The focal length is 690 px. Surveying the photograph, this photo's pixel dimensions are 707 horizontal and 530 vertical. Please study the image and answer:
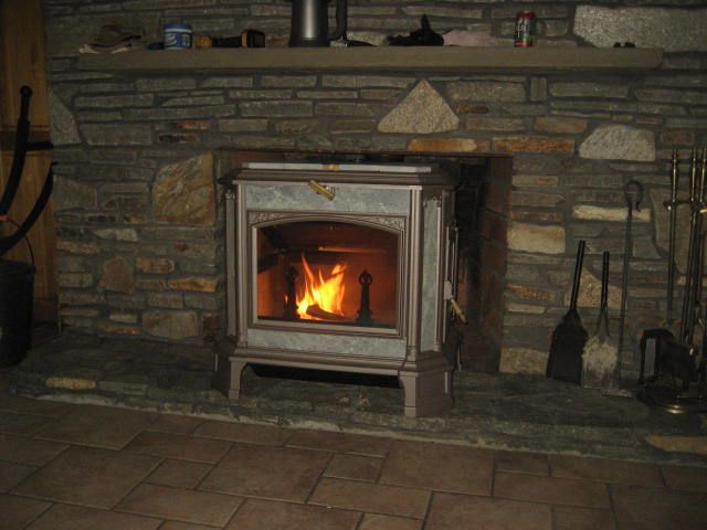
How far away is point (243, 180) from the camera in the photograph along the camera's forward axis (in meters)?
2.67

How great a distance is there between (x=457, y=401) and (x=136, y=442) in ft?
4.06

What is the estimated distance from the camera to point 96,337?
11.2ft

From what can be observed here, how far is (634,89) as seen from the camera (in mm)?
2795

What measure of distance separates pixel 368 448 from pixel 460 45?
5.21ft

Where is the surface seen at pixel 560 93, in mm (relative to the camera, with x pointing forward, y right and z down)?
(2824, 844, -700)

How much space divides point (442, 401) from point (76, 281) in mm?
1899

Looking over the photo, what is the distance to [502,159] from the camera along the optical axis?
10.5 ft

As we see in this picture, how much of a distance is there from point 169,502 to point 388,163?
1444 mm

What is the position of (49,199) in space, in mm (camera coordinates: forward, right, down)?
(3689, -1621, -350)

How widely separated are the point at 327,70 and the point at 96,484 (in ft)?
5.89

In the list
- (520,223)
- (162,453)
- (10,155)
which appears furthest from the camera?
(10,155)

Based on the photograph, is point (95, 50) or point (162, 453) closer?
point (162, 453)

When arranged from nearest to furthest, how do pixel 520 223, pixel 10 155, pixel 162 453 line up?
pixel 162 453 → pixel 520 223 → pixel 10 155

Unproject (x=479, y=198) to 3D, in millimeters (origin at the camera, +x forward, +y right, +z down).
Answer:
(3639, 664, -351)

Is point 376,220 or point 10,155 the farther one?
point 10,155

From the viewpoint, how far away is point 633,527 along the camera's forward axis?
2072mm

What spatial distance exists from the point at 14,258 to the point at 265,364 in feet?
6.16

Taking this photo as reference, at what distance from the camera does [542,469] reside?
95.0 inches

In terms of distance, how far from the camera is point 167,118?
3156mm

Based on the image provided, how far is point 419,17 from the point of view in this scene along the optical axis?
2877mm

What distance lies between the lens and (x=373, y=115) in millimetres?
2930
